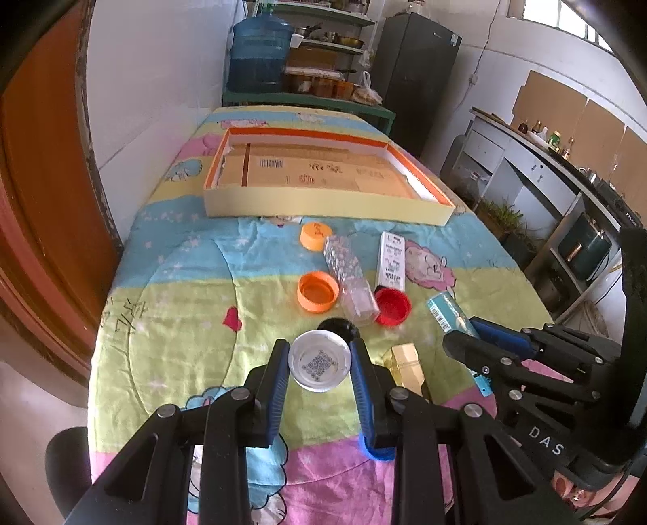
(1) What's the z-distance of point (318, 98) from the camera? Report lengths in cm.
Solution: 87.1 cm
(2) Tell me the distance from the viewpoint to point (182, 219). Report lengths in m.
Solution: 0.217 m
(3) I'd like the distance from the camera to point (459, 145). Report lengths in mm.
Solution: 1405 mm
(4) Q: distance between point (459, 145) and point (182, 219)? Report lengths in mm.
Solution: 1899 mm
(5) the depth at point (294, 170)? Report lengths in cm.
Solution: 30.8 cm
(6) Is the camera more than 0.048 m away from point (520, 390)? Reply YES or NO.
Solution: YES
